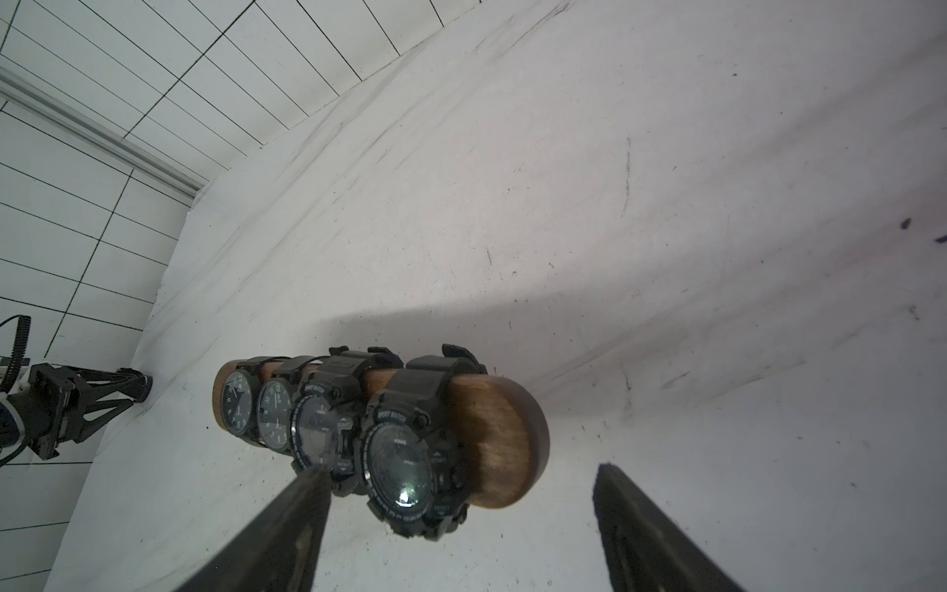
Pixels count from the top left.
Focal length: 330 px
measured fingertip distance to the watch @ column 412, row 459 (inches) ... 2.0
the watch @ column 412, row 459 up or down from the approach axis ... down
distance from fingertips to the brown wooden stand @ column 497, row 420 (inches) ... 1.7
